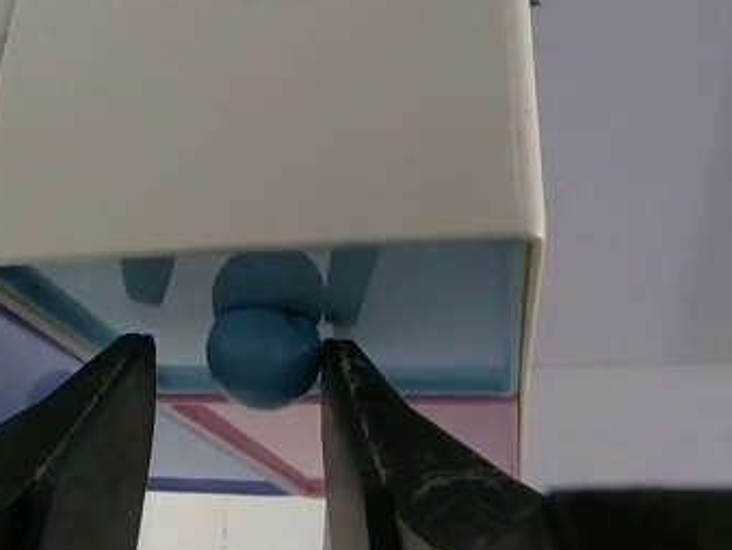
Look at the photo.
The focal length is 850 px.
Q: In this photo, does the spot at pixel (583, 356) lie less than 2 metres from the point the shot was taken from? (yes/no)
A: Yes
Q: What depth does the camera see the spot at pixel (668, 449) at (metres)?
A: Around 0.806 metres
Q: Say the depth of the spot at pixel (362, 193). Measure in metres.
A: Around 0.109 metres
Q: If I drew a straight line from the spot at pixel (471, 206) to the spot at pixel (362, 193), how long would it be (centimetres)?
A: Around 1.4 centimetres
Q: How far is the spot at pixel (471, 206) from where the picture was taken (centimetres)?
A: Around 10.6 centimetres
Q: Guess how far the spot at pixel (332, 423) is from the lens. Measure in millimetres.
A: Around 123 millimetres
